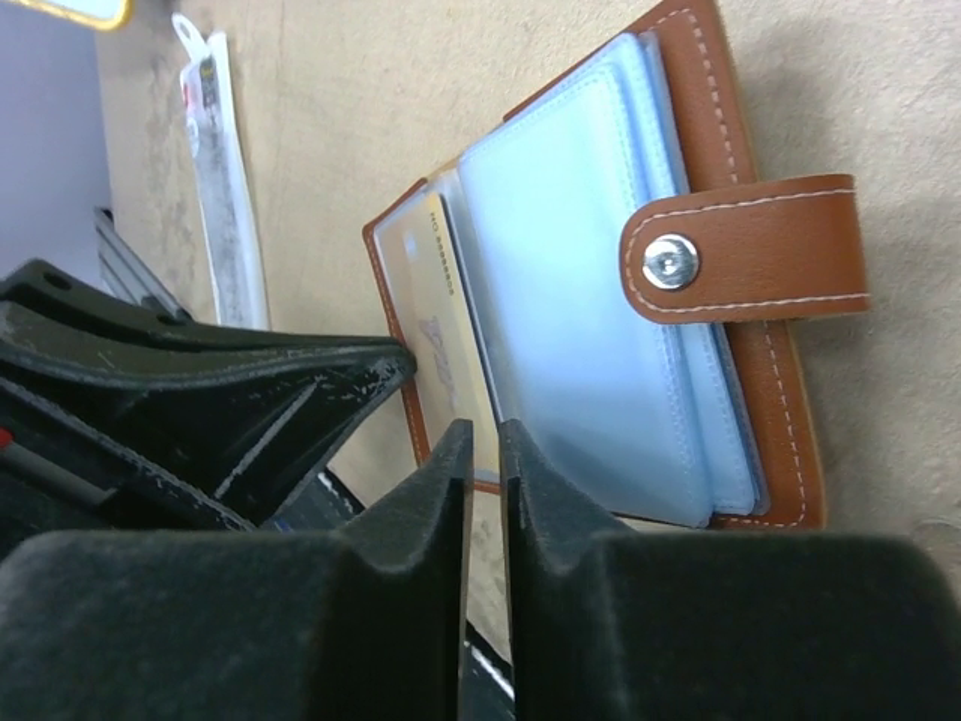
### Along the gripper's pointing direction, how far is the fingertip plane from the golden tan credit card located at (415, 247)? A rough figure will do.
6 cm

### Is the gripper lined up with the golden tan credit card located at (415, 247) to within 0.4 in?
no

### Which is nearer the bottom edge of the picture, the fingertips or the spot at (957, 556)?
the spot at (957, 556)

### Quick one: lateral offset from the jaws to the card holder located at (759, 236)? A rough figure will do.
4 cm to the right

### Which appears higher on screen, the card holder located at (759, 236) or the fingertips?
the card holder located at (759, 236)

